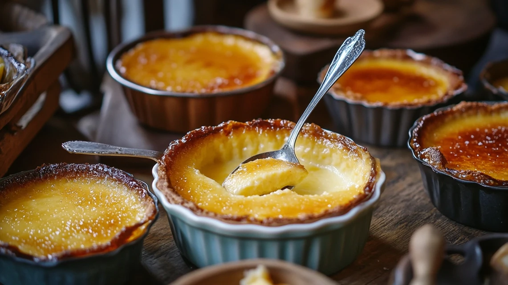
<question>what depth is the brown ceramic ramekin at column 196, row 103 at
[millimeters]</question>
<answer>561 millimeters from the camera.</answer>
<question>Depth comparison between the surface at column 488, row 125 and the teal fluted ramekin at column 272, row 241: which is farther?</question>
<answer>Probably the surface at column 488, row 125.</answer>
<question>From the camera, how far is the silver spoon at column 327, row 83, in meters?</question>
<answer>I'd say 0.487 meters.</answer>
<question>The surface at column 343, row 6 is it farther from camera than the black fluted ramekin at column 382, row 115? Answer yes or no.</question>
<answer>yes</answer>
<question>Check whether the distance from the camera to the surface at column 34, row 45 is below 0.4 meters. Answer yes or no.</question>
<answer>no</answer>
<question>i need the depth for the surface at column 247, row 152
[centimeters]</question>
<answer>Estimated at 48.4 centimeters.</answer>
